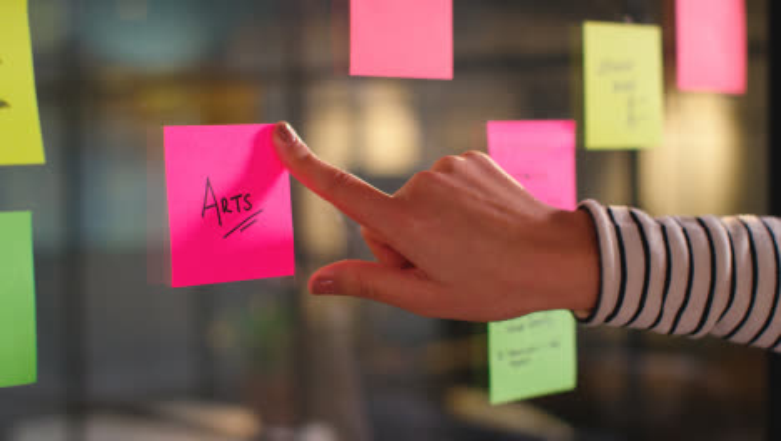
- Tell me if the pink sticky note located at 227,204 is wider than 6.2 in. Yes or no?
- no
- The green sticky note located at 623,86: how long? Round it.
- 3 in
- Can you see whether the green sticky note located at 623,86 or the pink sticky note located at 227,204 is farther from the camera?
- the green sticky note
